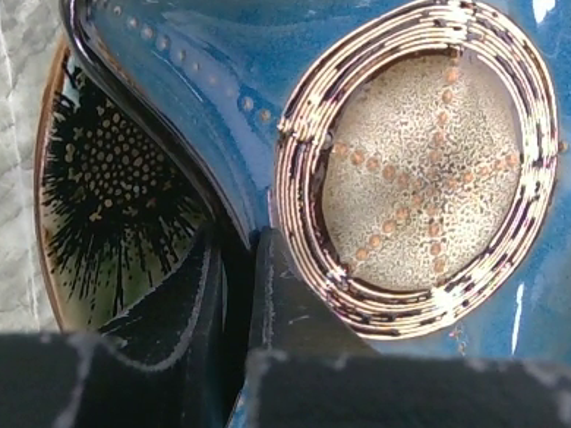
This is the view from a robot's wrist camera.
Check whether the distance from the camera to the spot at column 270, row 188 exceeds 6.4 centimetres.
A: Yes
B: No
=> A
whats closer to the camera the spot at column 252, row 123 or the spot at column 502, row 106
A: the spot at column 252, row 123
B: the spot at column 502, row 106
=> A
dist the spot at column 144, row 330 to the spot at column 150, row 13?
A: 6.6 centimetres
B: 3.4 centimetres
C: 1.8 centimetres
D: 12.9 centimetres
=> A
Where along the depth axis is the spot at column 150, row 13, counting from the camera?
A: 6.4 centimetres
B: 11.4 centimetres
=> B
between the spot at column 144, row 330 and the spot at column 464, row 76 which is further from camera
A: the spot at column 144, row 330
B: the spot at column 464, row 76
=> B
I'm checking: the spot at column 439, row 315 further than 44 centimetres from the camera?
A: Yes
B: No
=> B
